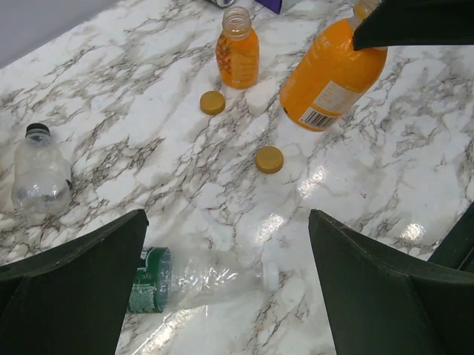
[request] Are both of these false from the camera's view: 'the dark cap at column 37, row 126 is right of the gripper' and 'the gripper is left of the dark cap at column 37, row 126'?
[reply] yes
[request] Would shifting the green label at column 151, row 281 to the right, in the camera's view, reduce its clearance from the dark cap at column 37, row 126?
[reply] no
